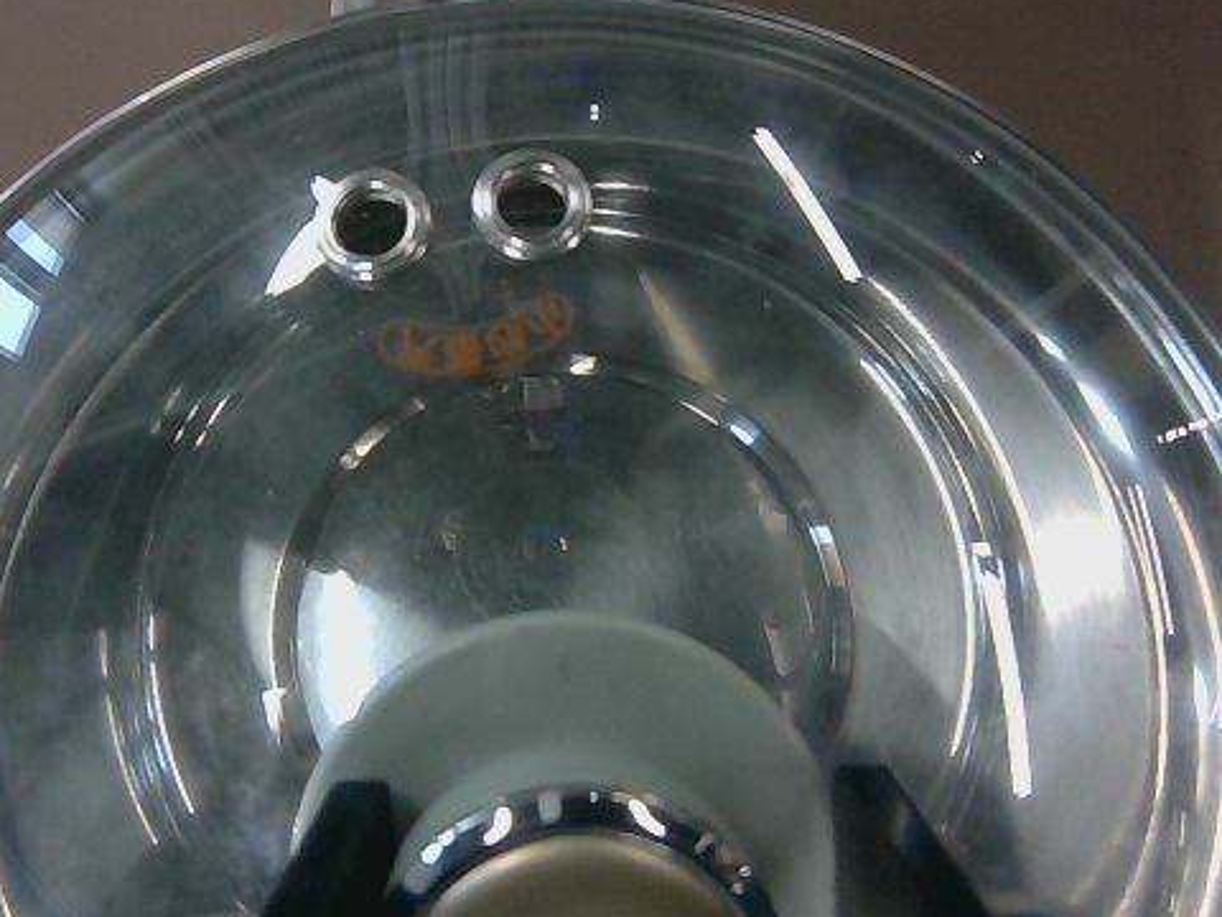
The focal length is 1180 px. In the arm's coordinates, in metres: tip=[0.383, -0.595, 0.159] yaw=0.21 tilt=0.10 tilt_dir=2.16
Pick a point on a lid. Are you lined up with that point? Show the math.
Lid: at (439, 317)
Going straight down, the gripper lands at: (604, 826)
Gap right in the picture: about -0.029 m
Gap up in the picture: about 0.075 m
Picture right, in the arm's axes = (cos(yaw), sin(yaw)) = (cos(0.21), sin(0.21)) = (0.978, 0.208)
Picture up, in the arm's axes = (-sin(yaw), cos(yaw)) = (-0.208, 0.978)
Move = gap right * picture right + gap up * picture up = -0.029 * (0.978, 0.208) + 0.075 * (-0.208, 0.978) = (-0.044, 0.067) m
New position = tip + move = (0.383, -0.595) + (-0.044, 0.067) = (0.339, -0.528) m
Distance to move = sqrt((-0.044)^2 + 0.067^2) = 0.080 m
Lined up (within 0.02 m)? 0.080 >= 0.02, so no
